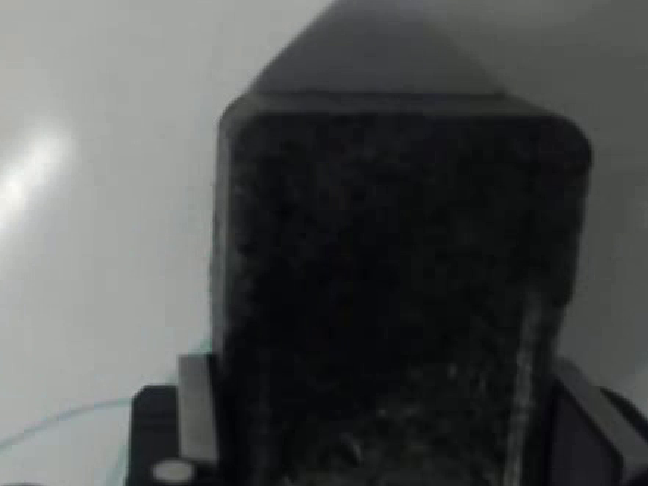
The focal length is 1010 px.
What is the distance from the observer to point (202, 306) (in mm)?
176

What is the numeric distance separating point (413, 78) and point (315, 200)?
3.7cm

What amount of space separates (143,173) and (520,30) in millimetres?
64

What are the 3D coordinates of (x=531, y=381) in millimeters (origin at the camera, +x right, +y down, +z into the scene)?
(29, 20, 148)

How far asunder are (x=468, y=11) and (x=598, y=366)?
0.216ft

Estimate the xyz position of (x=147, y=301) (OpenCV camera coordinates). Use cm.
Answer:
(-3.1, 1.0, 17.6)

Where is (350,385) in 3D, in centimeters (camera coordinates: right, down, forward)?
(0.3, 2.0, 14.4)

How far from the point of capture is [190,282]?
17.5cm

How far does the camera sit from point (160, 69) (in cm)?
16.2

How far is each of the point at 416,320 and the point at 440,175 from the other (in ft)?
0.07

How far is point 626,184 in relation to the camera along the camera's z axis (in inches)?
6.75

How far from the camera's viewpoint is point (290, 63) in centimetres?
16.2

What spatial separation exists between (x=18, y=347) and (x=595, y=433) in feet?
0.33

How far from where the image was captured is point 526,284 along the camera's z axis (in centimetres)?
14.5

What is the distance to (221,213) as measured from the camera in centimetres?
14.3

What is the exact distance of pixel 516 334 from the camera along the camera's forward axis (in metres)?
0.15

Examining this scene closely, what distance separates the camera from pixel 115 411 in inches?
7.23
